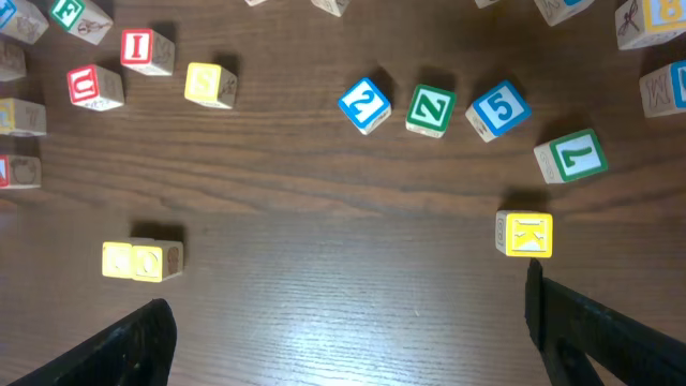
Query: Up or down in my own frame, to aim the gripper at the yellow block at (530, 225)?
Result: down
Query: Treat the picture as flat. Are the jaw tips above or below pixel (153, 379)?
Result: above
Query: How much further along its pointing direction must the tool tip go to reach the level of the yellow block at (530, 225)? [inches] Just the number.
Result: 5.4
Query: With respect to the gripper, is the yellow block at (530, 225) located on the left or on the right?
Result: right
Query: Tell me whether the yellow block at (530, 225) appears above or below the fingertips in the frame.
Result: above
